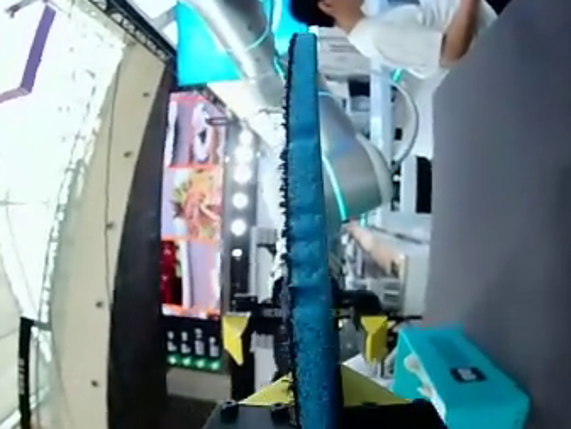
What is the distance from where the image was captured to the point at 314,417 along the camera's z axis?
6.0 cm

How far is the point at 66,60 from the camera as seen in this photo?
3993mm

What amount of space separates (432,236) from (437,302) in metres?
0.205

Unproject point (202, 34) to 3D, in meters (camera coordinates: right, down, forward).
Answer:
(-0.415, -0.857, 1.538)

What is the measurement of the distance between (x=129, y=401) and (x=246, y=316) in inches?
256.16

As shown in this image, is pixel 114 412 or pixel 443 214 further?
pixel 114 412

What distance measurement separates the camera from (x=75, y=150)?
4.725m

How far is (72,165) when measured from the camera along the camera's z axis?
472.6 centimetres

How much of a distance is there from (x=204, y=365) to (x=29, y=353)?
3277mm

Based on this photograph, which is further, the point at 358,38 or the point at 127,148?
the point at 127,148

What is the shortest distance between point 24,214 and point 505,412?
5.439 metres

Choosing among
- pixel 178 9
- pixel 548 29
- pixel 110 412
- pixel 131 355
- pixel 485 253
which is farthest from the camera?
pixel 131 355

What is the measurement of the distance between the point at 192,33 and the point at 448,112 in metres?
1.268

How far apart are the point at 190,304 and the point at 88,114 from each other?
3717 millimetres

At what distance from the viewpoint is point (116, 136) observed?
5.245 metres

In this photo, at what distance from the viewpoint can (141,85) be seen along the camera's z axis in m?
5.532

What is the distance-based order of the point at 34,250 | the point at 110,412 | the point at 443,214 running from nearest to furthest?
the point at 443,214 → the point at 34,250 → the point at 110,412

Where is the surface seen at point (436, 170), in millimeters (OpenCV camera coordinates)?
(441, -134, 986)

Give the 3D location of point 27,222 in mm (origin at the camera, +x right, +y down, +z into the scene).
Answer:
(-3693, 71, 4150)

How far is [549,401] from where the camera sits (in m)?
0.328

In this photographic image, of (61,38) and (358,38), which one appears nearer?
(358,38)

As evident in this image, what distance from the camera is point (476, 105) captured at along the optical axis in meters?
0.663

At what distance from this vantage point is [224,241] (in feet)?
20.921
